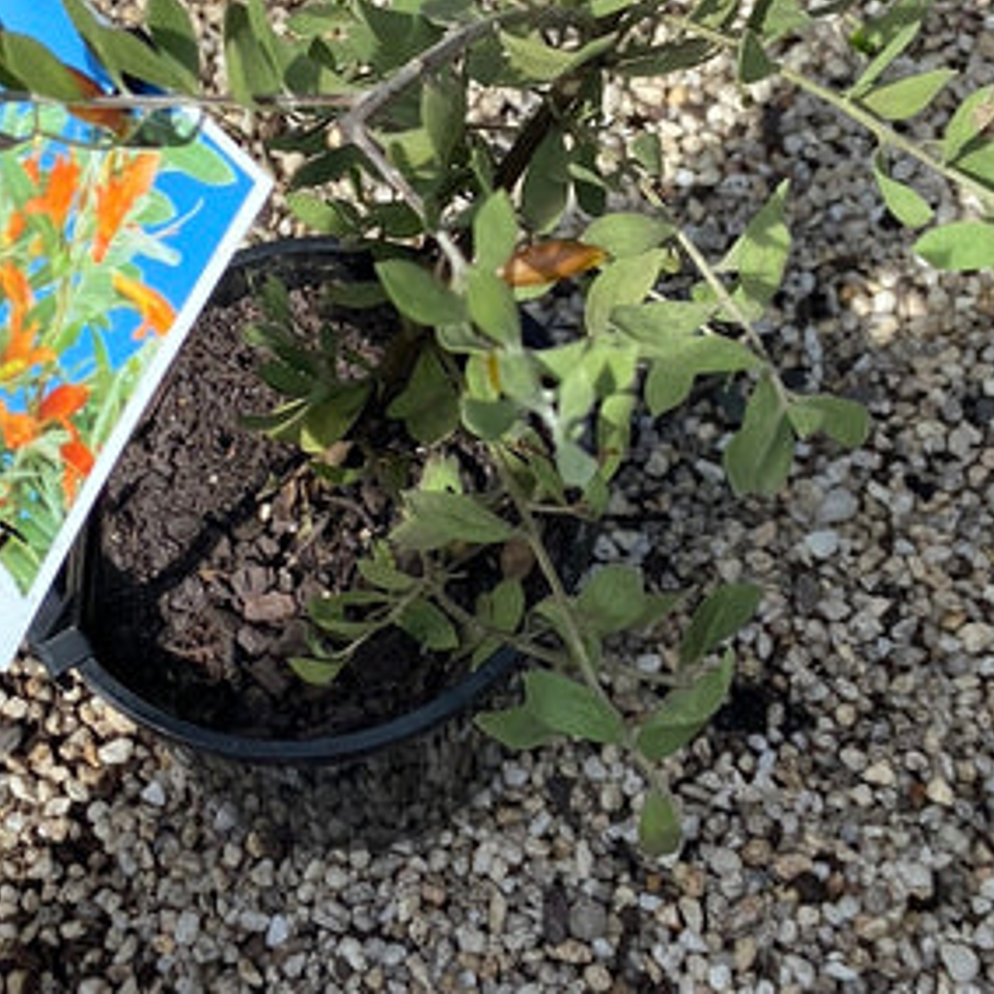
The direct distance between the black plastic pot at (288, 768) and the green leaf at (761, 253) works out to 26 cm.
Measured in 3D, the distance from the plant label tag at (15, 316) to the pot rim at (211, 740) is 13 cm.
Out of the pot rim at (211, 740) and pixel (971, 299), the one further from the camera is pixel (971, 299).
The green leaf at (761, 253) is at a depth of 58 cm.
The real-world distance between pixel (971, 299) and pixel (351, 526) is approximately 22 cm.
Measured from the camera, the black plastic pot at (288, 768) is 78 cm away.
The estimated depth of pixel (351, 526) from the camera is 81 cm.
